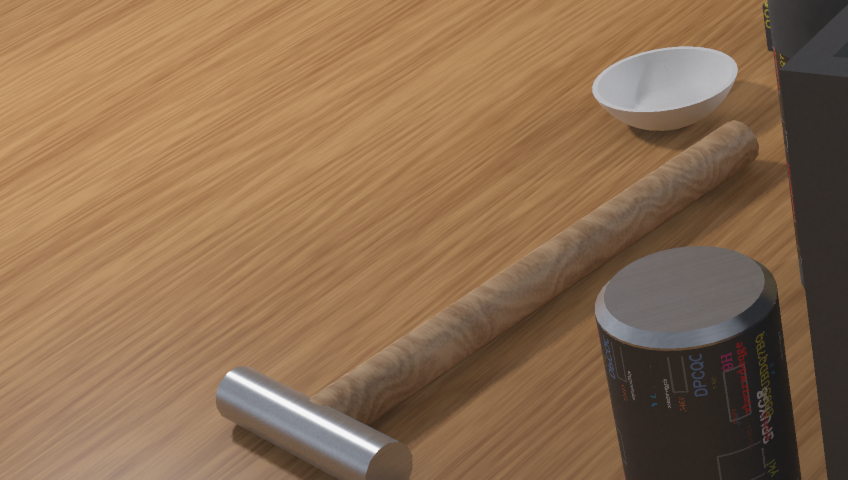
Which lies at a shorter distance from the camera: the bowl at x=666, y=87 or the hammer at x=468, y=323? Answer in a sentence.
The hammer is nearer the lens.
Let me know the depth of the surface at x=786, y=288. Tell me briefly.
About 87.8 cm.
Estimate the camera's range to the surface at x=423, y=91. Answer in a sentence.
The surface at x=423, y=91 sits about 115.7 cm away.
